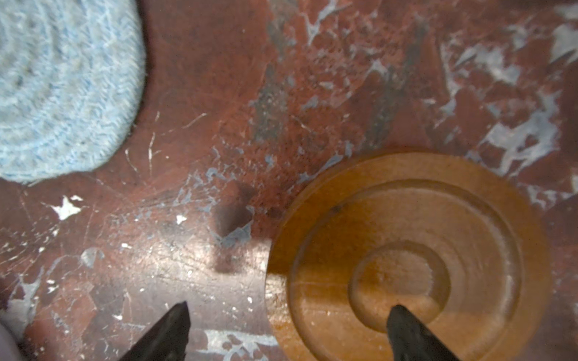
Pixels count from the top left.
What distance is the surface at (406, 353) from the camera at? Around 0.085 m.
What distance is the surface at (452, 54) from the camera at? Around 0.086 m.
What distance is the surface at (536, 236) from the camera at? Around 0.093 m.
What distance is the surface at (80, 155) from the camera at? Around 0.094 m.
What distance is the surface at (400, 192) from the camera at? Around 0.090 m.
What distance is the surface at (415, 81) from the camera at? Around 0.088 m.
